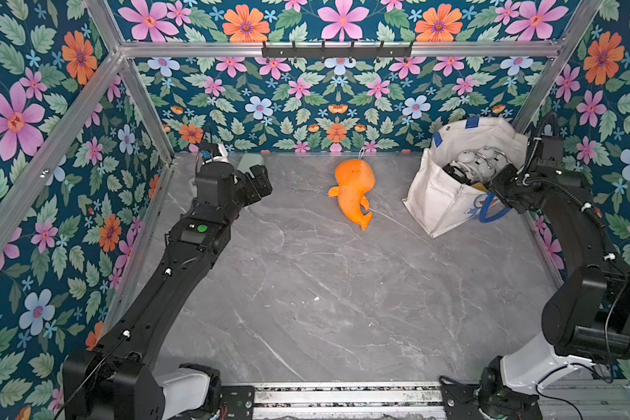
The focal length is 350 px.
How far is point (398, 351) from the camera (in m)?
0.83
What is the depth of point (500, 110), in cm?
112.8
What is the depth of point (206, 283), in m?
0.94
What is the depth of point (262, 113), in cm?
114.4
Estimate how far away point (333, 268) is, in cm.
97.2
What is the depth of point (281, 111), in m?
1.14
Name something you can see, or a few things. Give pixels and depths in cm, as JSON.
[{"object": "orange plush whale toy", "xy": [355, 178], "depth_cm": 105.4}]
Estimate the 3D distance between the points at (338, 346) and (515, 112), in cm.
90.5
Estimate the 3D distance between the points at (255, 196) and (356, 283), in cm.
40.0
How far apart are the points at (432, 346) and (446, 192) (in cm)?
37.5
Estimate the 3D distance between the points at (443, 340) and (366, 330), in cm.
18.7
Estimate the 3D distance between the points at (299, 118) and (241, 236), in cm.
42.7
